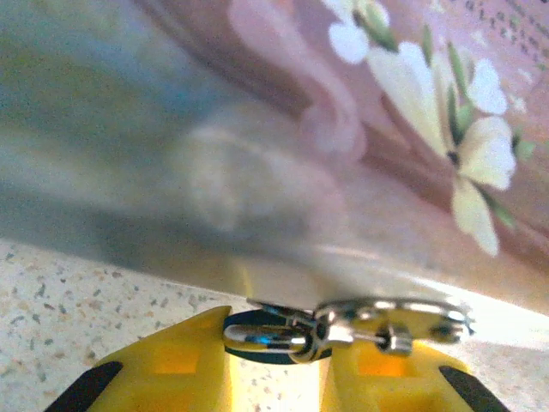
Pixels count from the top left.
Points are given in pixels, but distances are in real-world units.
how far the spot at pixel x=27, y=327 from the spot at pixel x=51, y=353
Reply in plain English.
Roughly 10 millimeters in a straight line.
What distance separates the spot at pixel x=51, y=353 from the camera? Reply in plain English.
It's 92 millimeters away.
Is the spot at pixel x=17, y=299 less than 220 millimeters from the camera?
Yes
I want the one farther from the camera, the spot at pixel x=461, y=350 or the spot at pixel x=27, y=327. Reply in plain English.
It would be the spot at pixel x=461, y=350.
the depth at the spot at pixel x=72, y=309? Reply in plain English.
The camera is 96 millimeters from the spot at pixel x=72, y=309.
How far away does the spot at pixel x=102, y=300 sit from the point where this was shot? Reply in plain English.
100 millimeters, roughly.
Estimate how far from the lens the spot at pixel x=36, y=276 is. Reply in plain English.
I'd estimate 94 millimeters.
